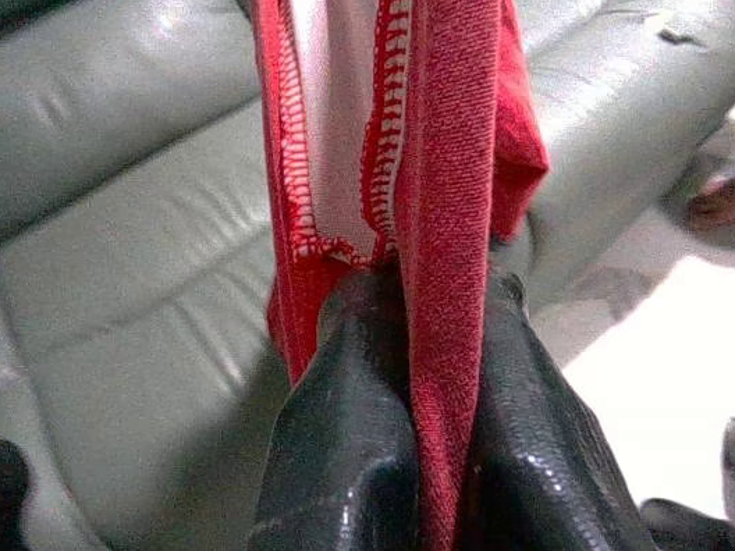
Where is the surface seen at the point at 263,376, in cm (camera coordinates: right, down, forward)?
(-9.4, 9.1, 51.4)

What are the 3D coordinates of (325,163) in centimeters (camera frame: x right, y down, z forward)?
(-0.9, -2.5, 12.2)

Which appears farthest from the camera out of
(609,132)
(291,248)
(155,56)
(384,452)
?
(155,56)

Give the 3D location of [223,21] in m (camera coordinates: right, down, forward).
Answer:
(-0.222, -0.391, 0.853)

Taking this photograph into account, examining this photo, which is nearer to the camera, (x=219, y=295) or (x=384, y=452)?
(x=384, y=452)

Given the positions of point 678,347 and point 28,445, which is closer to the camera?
point 28,445

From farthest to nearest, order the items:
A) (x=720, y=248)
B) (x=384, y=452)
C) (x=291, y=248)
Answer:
(x=720, y=248), (x=291, y=248), (x=384, y=452)

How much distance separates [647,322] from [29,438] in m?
0.856

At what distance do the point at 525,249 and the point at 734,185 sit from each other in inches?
24.44

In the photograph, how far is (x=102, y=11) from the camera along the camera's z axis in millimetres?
799

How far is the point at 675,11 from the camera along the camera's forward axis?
0.742 meters

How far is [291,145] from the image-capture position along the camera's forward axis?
4.92 inches

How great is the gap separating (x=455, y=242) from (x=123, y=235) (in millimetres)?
660

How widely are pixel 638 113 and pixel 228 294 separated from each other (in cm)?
55.4

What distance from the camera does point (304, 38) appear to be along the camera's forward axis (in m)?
0.129

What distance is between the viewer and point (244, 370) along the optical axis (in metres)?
0.507

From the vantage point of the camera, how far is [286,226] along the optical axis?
0.123 metres

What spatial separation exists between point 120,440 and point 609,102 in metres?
0.650

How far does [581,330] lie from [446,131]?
3.038ft

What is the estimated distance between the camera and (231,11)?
859 millimetres

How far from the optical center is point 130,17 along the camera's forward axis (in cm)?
80.6

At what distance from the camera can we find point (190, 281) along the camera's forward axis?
1.861ft

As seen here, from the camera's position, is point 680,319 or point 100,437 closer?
point 100,437
